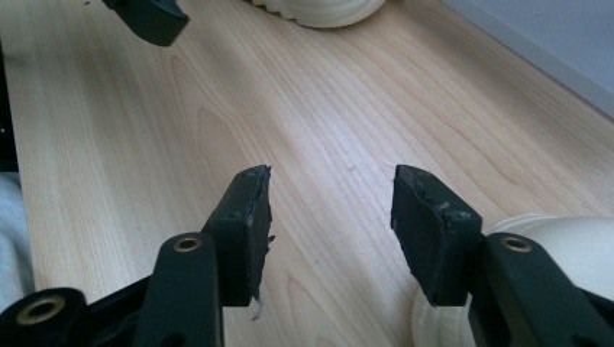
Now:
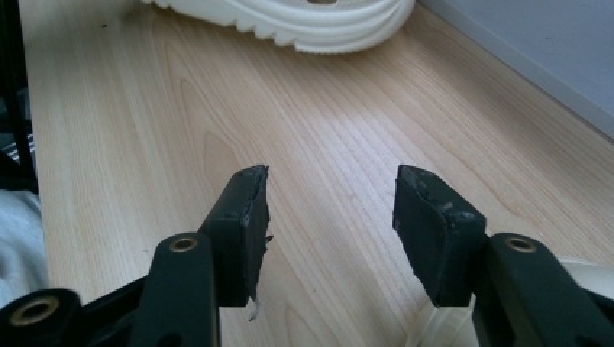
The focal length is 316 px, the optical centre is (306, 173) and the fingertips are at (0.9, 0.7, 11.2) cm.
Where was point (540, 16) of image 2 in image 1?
out of view
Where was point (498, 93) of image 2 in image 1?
[492, 68]
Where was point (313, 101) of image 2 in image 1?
[309, 77]
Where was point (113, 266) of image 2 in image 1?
[104, 245]
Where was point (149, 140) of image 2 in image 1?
[139, 117]
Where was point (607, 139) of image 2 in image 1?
[595, 110]
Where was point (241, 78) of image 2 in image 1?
[234, 55]
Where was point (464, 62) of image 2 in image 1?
[456, 38]
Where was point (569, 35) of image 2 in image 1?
[558, 12]
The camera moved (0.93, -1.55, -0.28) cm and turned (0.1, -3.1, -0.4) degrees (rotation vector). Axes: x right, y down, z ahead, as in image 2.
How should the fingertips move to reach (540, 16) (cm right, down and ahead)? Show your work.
In image 1: out of view, so can't triangulate
Depth ~ 20.4 cm
Right of the camera ~ 15.3 cm
Down from the camera ~ -10.2 cm
From the fingertips = (right, down, depth) - fingertips = (15.3, -10.2, 20.4) - (0.9, 0.7, 11.2) = (14.4, -10.9, 9.2) cm
Would closing now pinch that exact spot? no
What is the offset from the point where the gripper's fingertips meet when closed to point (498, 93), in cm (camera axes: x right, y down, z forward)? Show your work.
In image 1: (492, 68)
Lens distortion: small
Without the rotation = (492, 68) rotated by (-0.1, 3.1, 0.4) degrees = (516, 66)
Disparity in y = 66 - 93 = -27 px
Pixels from centre = 66 - 173 = -107 px
Depth = (focal length * move down - pixels from centre * move ahead) / disparity = (316 * (-1.55) - (-107) * (-0.28)) / (-27) = (-489.8 - 29.96) / (-27) = -519.76 / (-27) = 19.3 cm
Right of the camera ~ 11.9 cm
Down from the camera ~ -4.9 cm
From the fingertips = (right, down, depth) - fingertips = (11.9, -4.9, 19.3) - (0.9, 0.7, 11.2) = (11.0, -5.6, 8.1) cm
Would closing now pinch that exact spot? no
